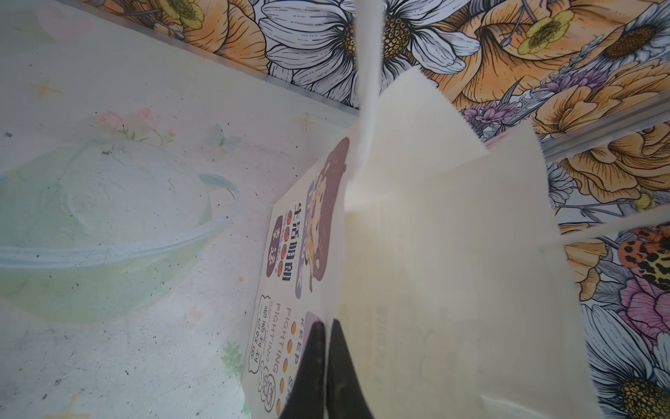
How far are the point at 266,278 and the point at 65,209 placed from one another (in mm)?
223

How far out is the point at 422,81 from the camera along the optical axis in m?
0.12

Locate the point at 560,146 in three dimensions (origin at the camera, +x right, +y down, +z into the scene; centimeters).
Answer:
(59.4, -13.4, 59.9)

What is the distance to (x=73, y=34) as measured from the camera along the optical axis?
0.30m

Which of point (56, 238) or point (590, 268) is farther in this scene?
point (590, 268)

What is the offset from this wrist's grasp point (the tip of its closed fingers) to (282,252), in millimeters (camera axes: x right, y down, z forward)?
(-41, -9, 114)

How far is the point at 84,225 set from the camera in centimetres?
25.3

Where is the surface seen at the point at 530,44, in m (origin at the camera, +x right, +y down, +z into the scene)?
(0.330, -0.242, 0.382)

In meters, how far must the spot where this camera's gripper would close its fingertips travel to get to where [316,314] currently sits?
0.009

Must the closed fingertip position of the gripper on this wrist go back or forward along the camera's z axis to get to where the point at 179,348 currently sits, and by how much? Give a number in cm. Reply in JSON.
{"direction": "forward", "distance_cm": 16.3}

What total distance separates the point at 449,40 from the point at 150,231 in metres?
0.51

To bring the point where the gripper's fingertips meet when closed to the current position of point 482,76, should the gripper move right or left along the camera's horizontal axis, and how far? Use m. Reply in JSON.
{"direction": "right", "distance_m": 0.290}

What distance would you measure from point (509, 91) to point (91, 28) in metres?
0.70

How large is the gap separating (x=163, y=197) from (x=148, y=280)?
3.65 inches

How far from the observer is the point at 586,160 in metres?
0.57

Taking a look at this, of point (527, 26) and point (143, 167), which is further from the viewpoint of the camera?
point (527, 26)

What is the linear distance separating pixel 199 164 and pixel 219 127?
65mm

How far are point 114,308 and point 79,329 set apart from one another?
2.8 centimetres

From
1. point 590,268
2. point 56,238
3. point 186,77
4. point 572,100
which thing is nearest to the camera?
point 56,238

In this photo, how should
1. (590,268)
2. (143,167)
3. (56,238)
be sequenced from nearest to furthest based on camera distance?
(56,238) → (143,167) → (590,268)

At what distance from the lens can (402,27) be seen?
1.228ft

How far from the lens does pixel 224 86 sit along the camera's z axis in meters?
0.37

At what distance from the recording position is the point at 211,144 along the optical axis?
33.9cm

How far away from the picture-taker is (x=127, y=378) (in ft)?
0.77

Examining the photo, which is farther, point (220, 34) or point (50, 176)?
point (220, 34)

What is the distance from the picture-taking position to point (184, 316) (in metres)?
0.27

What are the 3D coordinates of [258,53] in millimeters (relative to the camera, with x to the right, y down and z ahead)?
(-116, -234, 394)
